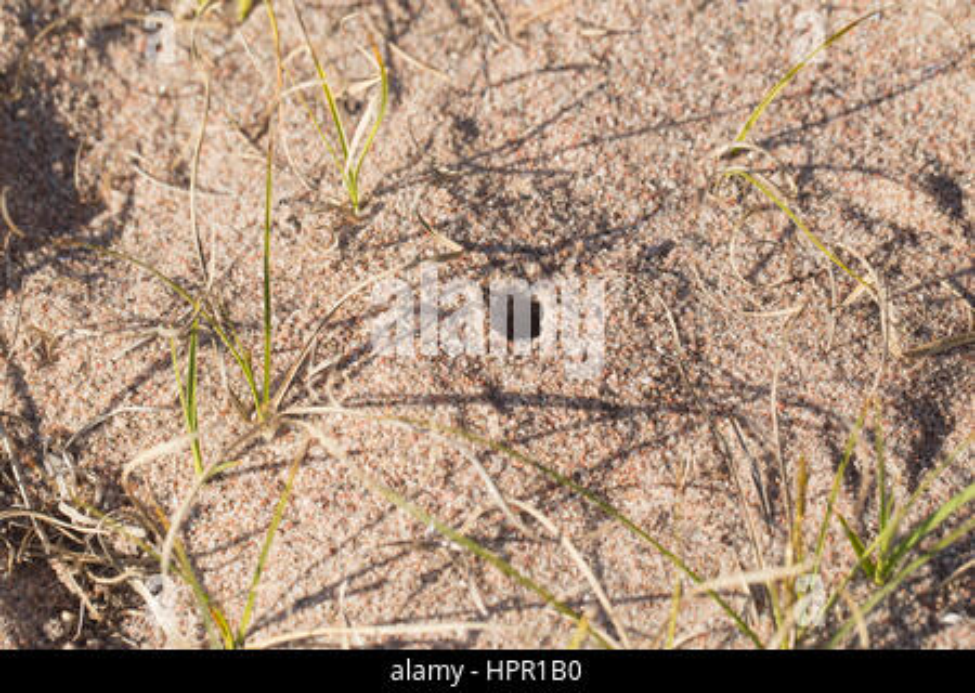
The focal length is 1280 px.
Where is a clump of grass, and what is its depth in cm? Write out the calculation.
Position in the image: (765, 180)
Endpoints: (789, 219), (796, 63)
Size in pixels = sqrt((796 - 789)^2 + (219 - 63)^2) = 156 px
Actual size: about 4.0 cm
Distance from the camera = focal length * actual size / size in pixels = 1280 * 4.0 / 156 = 32.8 cm
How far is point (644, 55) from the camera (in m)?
0.345
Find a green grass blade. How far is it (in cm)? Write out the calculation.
Position in the image: (594, 503)
Endpoints: (391, 416), (759, 642)
Size in pixels = sqrt((759 - 391)^2 + (642 - 416)^2) = 432 px
Actual size: about 9.5 cm
Distance from the camera = focal length * actual size / size in pixels = 1280 * 9.5 / 432 = 28.1 cm
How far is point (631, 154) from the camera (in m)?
0.334
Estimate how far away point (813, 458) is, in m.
0.304
